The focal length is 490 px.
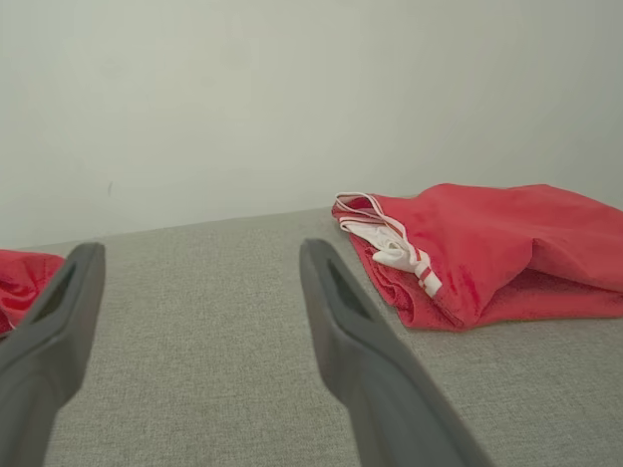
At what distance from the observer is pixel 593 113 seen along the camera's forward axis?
0.687 metres

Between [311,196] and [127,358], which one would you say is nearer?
[127,358]

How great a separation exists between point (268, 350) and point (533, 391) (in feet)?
0.470

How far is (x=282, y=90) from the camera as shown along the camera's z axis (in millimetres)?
601

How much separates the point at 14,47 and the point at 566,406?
619 millimetres

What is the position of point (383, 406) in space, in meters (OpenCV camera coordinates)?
(0.010, 0.026, 0.075)

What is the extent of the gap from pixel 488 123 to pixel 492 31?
11.0 cm

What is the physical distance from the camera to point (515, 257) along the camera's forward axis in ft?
1.015

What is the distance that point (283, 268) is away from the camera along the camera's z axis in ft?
1.272

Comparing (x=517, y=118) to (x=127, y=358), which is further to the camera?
(x=517, y=118)

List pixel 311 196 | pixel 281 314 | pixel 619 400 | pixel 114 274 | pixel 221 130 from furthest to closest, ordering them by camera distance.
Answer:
pixel 311 196
pixel 221 130
pixel 114 274
pixel 281 314
pixel 619 400

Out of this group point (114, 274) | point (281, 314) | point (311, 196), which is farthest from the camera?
point (311, 196)

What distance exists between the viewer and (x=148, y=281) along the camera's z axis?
14.71 inches

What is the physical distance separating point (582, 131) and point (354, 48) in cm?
32.4

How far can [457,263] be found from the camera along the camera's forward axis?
1.052 feet

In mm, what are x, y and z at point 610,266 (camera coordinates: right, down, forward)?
(182, 20, 335)

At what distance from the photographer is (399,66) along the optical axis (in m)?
0.617

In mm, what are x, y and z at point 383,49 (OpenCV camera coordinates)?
(83, -221, 606)

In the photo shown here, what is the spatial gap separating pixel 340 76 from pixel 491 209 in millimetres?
289

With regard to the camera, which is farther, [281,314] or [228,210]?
[228,210]

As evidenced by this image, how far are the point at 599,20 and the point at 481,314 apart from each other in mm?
506

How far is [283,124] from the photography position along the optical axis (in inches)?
24.33

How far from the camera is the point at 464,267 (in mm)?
316
